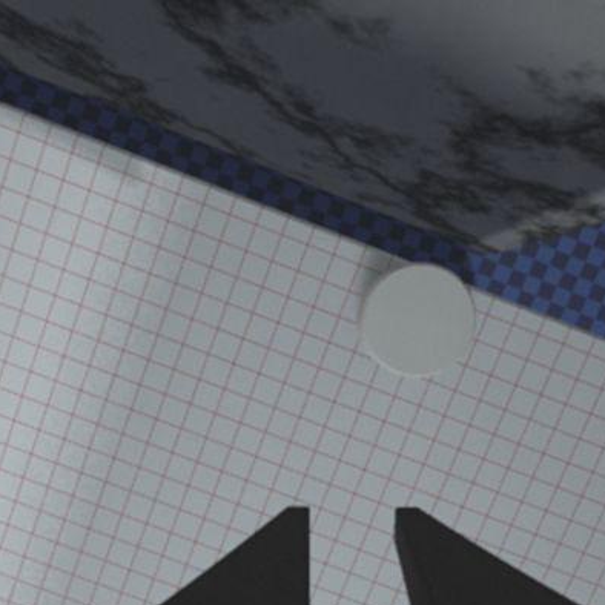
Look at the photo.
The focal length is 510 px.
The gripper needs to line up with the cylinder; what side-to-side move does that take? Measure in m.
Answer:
right 0.035
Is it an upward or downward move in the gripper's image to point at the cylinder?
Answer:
up
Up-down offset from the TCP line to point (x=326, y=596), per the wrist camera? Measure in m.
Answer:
down 0.108
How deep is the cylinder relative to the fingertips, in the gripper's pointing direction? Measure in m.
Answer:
0.107
